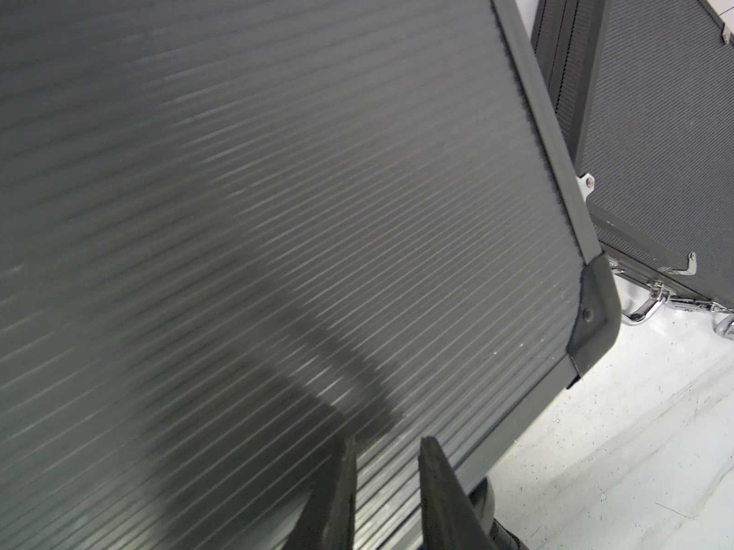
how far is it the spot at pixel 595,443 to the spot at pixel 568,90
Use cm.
Just about 28.2 cm.
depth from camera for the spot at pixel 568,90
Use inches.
Approximately 8.0 in.
